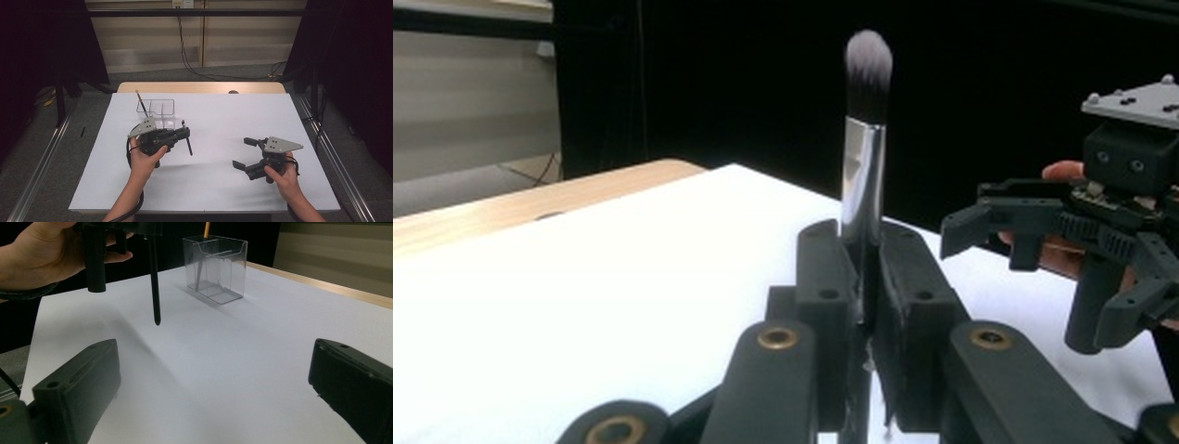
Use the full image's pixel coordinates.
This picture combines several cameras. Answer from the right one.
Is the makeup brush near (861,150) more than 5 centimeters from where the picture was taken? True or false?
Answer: True.
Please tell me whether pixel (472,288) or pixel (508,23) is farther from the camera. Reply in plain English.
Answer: Pixel (508,23) is the more distant one.
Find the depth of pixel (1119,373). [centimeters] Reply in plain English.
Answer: About 34.9 centimeters from the camera.
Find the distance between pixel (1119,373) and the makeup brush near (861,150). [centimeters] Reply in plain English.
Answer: Close to 37.6 centimeters.
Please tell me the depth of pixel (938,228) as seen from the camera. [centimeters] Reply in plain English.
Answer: About 120.3 centimeters.
